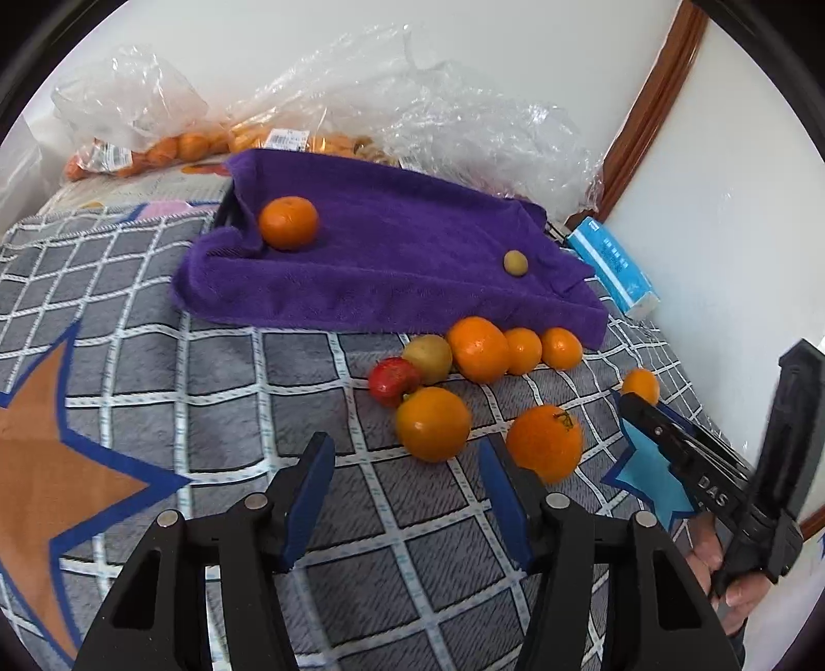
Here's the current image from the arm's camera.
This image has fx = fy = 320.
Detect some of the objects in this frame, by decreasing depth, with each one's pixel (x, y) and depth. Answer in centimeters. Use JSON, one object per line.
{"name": "blue tissue pack", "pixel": [630, 289], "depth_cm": 34.1}
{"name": "clear plastic bag", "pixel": [366, 96], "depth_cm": 29.8}
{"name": "yellow-green round fruit", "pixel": [515, 262], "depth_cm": 27.9}
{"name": "orange fruit", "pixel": [218, 139], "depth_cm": 27.1}
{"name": "orange fruit", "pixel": [192, 147], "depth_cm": 24.4}
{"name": "purple towel-covered tray", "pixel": [394, 250], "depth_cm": 24.2}
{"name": "orange fruit", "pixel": [562, 350], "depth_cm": 21.2}
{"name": "orange fruit", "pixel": [525, 347], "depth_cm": 19.1}
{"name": "orange fruit", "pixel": [289, 223], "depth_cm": 17.9}
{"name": "orange fruit", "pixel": [480, 351], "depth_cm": 16.6}
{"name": "orange fruit", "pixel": [431, 355], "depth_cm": 16.1}
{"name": "red fruit", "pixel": [392, 379], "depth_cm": 14.5}
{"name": "orange fruit", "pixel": [545, 440], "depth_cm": 13.8}
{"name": "orange fruit", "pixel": [433, 424], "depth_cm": 12.9}

